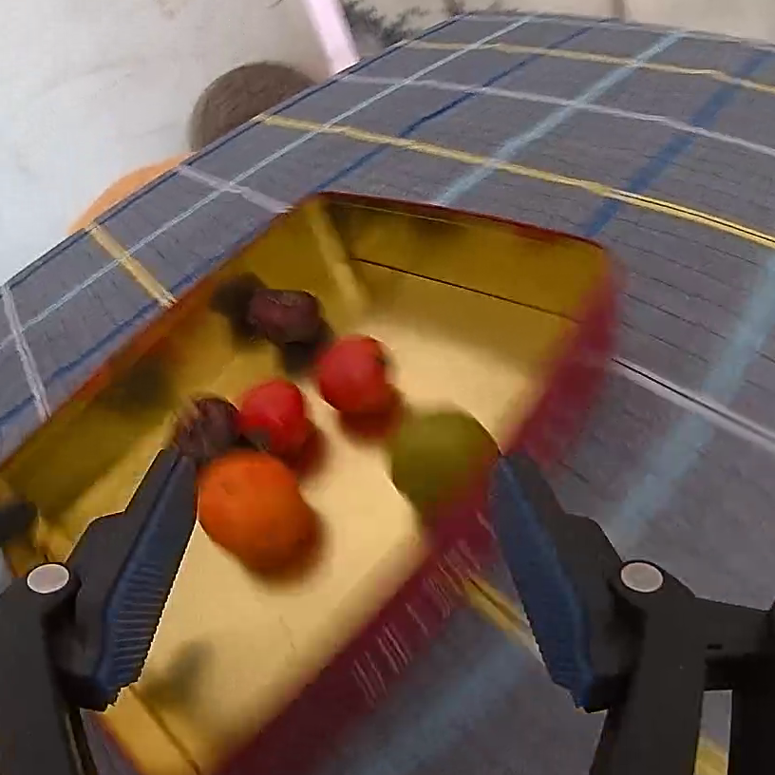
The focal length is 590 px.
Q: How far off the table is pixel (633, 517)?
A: about 0.0 centimeters
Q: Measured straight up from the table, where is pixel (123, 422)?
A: about 1.8 centimeters
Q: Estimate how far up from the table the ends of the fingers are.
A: about 7.9 centimeters
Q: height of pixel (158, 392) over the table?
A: about 1.7 centimeters
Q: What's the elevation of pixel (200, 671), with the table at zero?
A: about 0.0 centimeters
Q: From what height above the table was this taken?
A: about 18.3 centimeters
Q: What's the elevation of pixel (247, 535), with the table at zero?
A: about 2.1 centimeters
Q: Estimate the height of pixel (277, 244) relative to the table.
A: about 3.8 centimeters
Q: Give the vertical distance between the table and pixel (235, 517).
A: about 2.7 centimeters
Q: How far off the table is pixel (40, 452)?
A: about 3.9 centimeters
